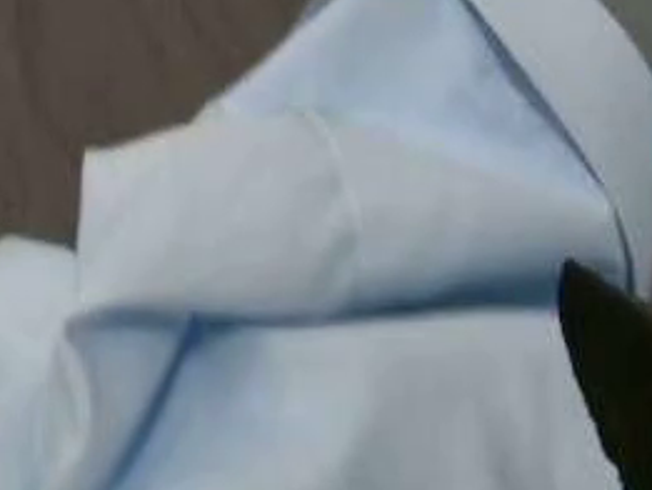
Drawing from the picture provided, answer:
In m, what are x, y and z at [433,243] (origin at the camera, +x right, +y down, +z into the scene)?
(0.027, 0.000, 0.225)

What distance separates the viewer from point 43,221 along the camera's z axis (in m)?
0.34

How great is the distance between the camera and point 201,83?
402mm

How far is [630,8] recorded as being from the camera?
44.2 centimetres

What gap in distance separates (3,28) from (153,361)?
0.812 ft

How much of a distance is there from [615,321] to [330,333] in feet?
0.34

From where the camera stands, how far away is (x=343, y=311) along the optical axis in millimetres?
219

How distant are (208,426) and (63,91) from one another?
21.8cm

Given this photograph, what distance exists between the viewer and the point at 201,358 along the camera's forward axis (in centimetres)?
21.2

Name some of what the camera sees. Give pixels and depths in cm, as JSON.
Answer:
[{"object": "shirt", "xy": [316, 451], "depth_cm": 20.0}]

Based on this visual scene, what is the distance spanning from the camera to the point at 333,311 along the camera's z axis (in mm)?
218

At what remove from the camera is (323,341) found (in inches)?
8.48

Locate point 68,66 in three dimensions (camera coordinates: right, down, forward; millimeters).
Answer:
(-126, -66, 386)

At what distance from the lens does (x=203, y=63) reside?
41.1cm
